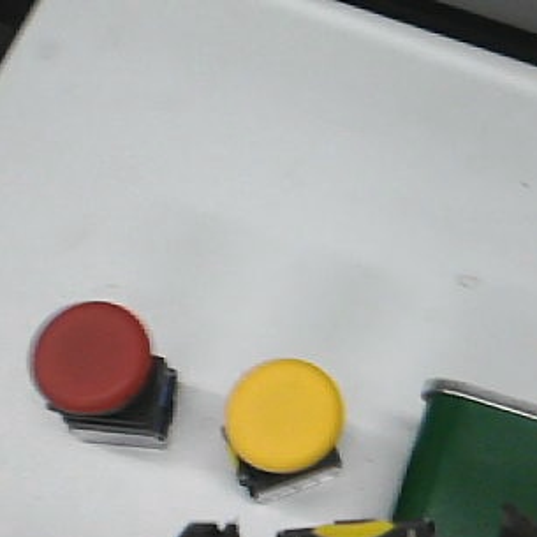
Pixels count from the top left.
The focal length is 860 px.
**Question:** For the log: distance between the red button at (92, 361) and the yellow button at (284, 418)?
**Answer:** Approx. 6.4 centimeters.

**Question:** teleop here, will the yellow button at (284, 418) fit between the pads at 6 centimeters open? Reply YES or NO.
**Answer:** YES.

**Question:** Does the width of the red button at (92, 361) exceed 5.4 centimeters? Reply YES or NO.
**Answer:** NO.

